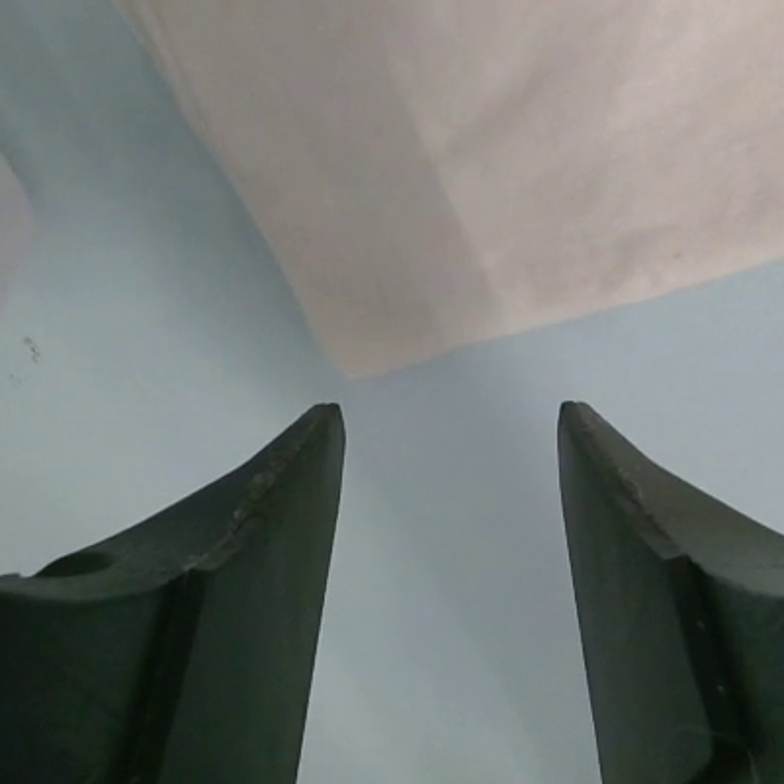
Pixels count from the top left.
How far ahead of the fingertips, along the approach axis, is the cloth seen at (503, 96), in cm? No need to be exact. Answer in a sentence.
The approach-axis offset between the TCP and the cloth seen at (503, 96) is 5 centimeters.

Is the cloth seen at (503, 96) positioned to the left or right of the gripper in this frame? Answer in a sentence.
In this image, the cloth seen at (503, 96) sits on the gripper's right.

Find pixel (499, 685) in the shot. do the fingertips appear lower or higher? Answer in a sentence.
In the shot, the fingertips appear higher than pixel (499, 685).

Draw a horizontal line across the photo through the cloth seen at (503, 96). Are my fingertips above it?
No.

